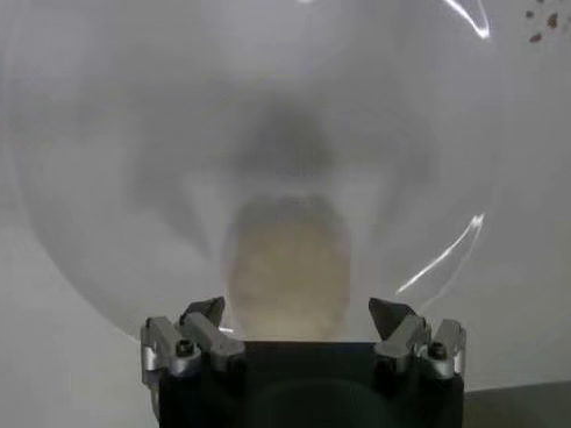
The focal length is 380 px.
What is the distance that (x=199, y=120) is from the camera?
9.96 inches

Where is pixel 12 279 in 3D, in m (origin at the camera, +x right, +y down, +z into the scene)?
(-0.180, 0.043, 0.246)

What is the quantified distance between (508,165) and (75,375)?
353mm

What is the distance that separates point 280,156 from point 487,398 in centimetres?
26.7

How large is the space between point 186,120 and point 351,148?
0.379 ft

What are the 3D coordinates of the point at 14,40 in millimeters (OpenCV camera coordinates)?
(-155, -100, 214)

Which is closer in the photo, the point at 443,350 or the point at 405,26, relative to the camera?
the point at 443,350

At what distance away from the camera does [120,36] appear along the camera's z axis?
0.23 m

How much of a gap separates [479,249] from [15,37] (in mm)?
344

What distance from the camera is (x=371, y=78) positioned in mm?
267

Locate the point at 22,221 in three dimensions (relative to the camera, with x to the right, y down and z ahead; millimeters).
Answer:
(-171, 5, 243)

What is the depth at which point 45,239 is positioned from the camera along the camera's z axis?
239 millimetres

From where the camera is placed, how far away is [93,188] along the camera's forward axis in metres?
0.24

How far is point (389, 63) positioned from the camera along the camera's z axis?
26.7 centimetres

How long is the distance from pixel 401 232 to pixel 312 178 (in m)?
0.08

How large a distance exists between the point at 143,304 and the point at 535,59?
339 mm

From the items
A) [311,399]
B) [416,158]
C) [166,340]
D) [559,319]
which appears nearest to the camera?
[311,399]

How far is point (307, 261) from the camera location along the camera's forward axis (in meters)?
0.28

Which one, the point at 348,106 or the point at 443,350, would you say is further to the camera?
the point at 348,106

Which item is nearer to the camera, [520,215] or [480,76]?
[480,76]

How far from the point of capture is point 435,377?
14.9 cm

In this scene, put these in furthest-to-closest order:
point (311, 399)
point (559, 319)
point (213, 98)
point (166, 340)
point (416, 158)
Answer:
point (559, 319) → point (416, 158) → point (213, 98) → point (166, 340) → point (311, 399)

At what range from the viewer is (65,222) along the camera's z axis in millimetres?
242
